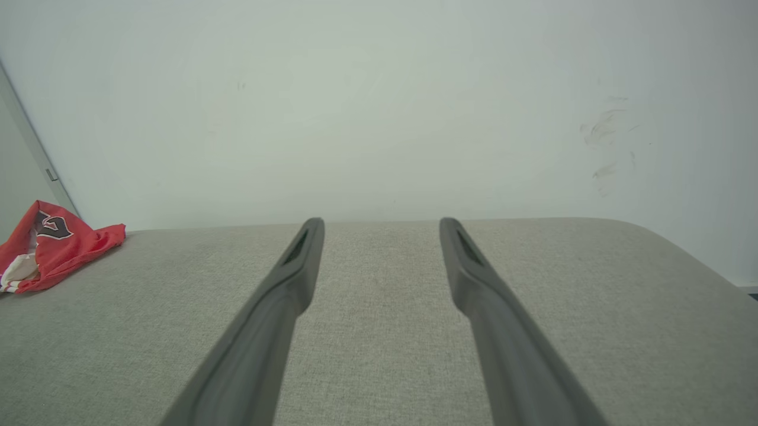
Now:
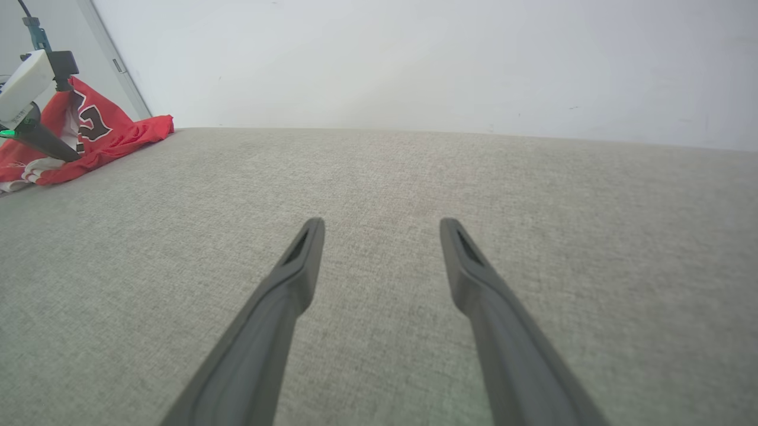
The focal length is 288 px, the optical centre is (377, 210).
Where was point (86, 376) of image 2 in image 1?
[151, 388]
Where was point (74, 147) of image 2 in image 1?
[45, 259]
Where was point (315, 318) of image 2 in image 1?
hidden
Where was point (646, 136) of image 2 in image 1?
[469, 209]
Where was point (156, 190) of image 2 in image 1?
[144, 288]
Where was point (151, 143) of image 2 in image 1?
[114, 249]
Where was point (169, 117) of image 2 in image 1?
[122, 225]
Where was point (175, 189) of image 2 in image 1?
[160, 285]
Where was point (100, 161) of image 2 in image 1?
[74, 270]
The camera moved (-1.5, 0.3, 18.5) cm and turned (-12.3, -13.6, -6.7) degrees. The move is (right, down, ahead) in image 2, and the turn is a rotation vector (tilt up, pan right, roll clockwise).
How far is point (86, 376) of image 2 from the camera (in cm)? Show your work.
In image 1: (151, 388)
Lens distortion: too large to triangulate
Depth: about 11.8 cm
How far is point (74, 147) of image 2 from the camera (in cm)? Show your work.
In image 1: (45, 259)
Lens distortion: too large to triangulate
Depth: about 36.4 cm
